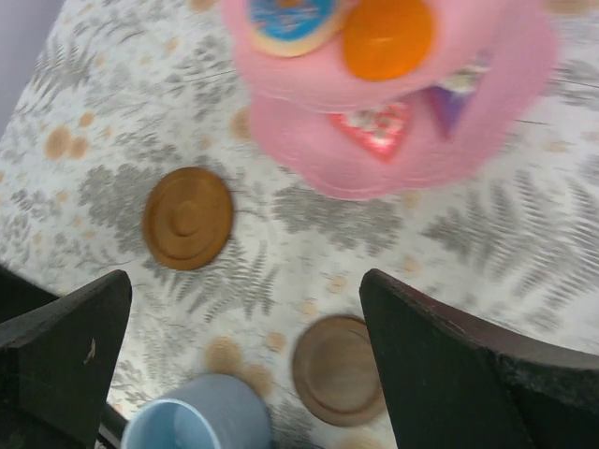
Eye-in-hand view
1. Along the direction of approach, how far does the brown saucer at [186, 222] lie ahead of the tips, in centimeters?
Looks like 19.6 centimeters.
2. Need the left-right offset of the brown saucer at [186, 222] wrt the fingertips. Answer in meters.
It comes to 0.063 meters left.
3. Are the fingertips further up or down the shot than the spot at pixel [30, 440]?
The fingertips are further up in the shot.
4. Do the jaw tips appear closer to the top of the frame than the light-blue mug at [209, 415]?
Yes.
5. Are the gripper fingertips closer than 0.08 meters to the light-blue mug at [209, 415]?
no
